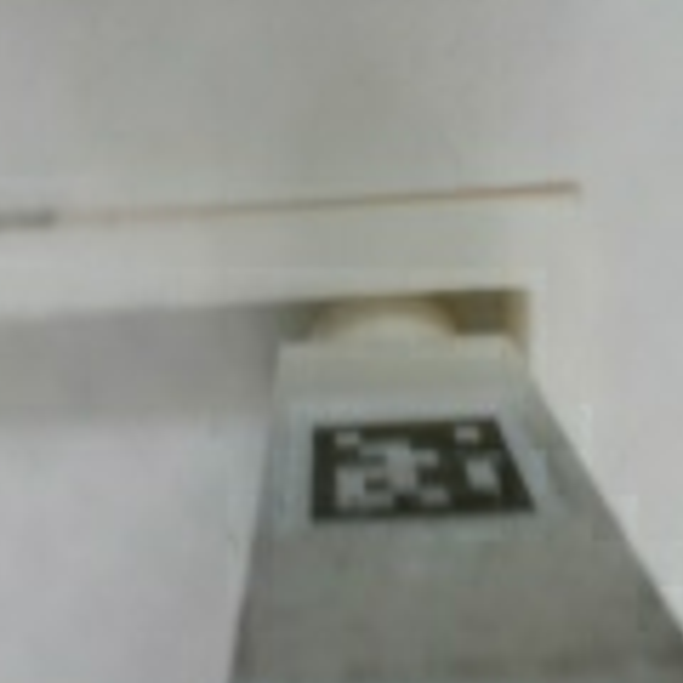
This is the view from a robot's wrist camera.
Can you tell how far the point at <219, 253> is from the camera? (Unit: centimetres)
It's about 11.8 centimeters away.
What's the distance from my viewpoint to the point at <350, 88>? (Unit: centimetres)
Depth: 11.4 centimeters.
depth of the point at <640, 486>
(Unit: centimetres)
It's 12.0 centimeters away.
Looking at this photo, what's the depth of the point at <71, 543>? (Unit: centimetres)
Somewhere near 15.1 centimeters.
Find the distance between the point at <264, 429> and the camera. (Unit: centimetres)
The camera is 14.9 centimeters from the point at <264, 429>.
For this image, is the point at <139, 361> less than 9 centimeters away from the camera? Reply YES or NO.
NO
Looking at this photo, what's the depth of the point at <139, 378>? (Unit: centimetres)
About 14.8 centimeters.
